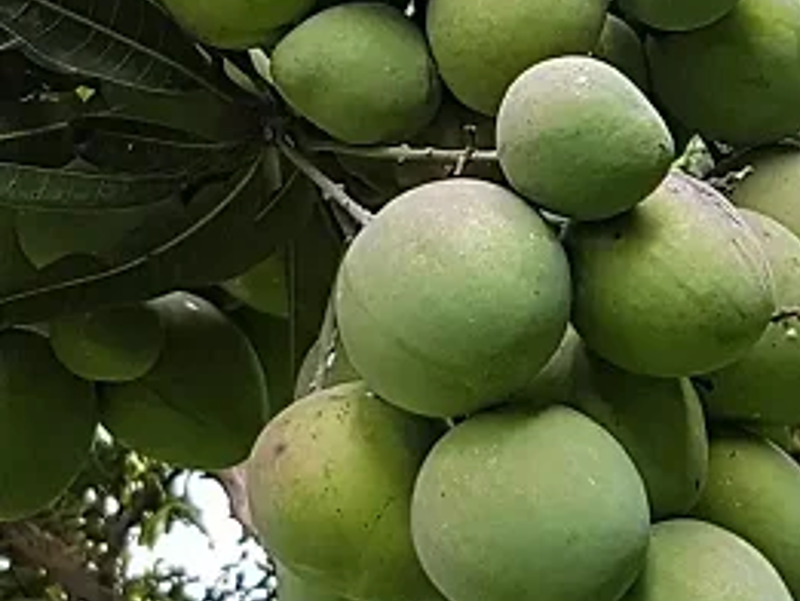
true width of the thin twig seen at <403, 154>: 4 mm
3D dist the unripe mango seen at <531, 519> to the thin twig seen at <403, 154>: 155 mm
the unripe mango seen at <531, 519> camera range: 930 mm
